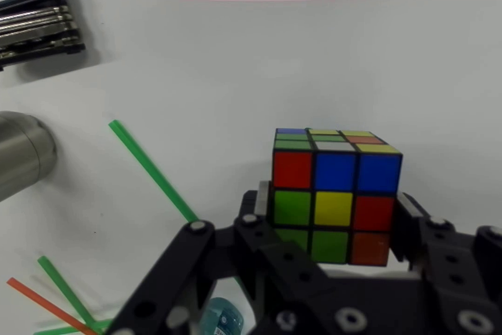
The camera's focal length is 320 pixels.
How much is the width of the green block at [290, 201], in centimetres?
Answer: 1.7
